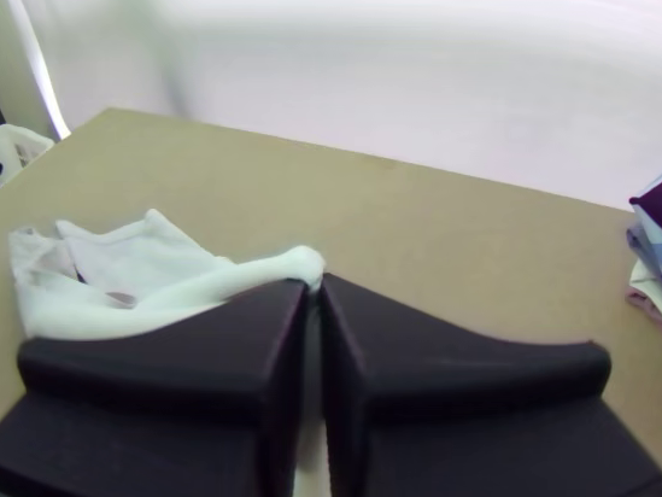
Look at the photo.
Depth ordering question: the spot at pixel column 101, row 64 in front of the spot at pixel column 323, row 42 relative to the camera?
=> no
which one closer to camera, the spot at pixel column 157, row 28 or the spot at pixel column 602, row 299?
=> the spot at pixel column 602, row 299
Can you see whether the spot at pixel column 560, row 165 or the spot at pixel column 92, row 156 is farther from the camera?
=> the spot at pixel column 92, row 156
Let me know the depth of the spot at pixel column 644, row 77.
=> 337 millimeters
